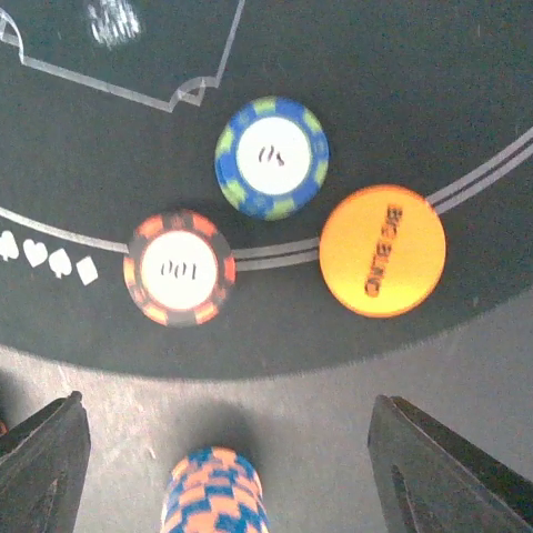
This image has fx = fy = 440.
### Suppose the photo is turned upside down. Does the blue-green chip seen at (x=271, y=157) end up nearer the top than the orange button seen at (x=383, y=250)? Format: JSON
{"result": "no"}

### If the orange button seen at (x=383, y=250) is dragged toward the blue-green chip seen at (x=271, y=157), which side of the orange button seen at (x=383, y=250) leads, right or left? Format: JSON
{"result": "left"}

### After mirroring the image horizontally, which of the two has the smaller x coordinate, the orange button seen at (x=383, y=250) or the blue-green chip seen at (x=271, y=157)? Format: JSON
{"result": "the orange button"}

